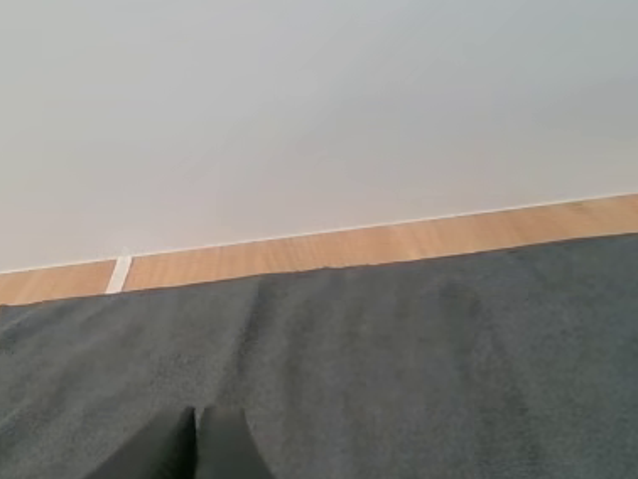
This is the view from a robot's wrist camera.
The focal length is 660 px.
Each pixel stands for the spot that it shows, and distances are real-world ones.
distance between point (296, 260) and point (461, 184) = 13.2 cm.
distance between point (16, 471) and point (387, 181) = 30.5 cm.
distance between point (117, 279) and point (443, 71) = 26.8 cm.
lens-to-point (117, 279) distance = 46.8 cm.
nearest pick (point (16, 471), point (387, 181)) = Point (16, 471).
